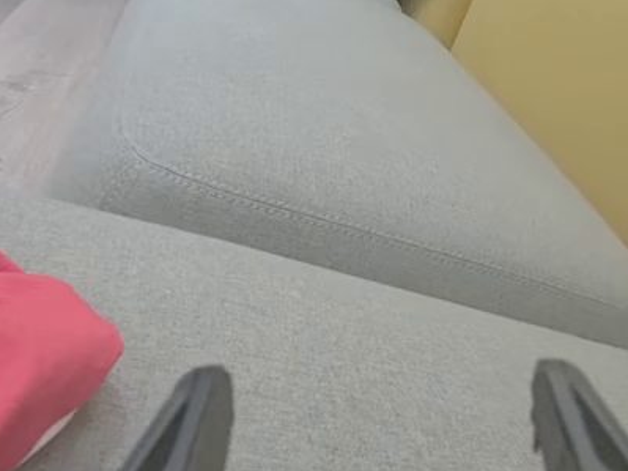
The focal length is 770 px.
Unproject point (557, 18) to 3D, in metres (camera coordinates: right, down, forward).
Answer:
(0.382, -0.338, 1.214)

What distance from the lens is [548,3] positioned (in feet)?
4.14

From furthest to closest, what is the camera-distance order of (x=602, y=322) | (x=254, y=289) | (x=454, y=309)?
(x=602, y=322), (x=454, y=309), (x=254, y=289)

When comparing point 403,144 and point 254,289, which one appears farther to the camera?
point 403,144

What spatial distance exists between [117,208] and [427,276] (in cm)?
24.2

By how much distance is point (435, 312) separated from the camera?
0.43 m

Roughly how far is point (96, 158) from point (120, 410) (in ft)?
1.22

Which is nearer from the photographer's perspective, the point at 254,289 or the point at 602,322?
the point at 254,289

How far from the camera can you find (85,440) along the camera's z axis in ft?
0.80

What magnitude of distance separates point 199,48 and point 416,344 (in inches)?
19.47

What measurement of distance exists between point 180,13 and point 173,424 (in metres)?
0.87

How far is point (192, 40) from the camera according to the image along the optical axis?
0.80 metres

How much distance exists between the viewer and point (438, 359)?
1.210 ft

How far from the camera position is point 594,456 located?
8.1cm

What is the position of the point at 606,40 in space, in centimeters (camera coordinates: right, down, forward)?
(40.1, -26.7, 105.5)

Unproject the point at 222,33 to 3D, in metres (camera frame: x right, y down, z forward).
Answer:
(-0.093, -0.208, 0.840)

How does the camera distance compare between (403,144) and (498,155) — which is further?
(498,155)

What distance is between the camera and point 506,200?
704mm

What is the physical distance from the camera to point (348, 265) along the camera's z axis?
602mm

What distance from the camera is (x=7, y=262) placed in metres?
0.29

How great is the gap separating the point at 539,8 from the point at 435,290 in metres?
0.83

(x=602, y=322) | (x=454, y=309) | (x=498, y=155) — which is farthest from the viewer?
(x=498, y=155)

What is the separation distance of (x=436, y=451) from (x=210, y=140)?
1.218 ft
